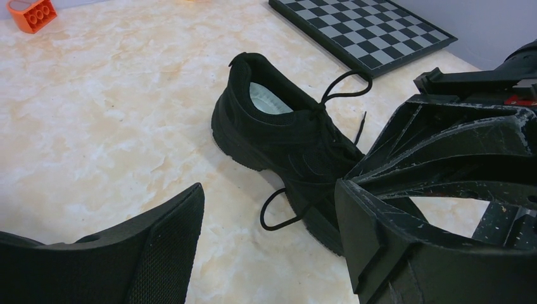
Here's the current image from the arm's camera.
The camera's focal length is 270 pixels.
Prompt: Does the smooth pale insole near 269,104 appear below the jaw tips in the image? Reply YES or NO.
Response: NO.

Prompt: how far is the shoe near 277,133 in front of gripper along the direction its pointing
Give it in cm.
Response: 10.4

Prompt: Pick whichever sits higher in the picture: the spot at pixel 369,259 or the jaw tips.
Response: The jaw tips.

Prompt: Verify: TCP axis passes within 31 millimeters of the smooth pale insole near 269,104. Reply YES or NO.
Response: NO.

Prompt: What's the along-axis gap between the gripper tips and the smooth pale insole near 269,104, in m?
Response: 0.160

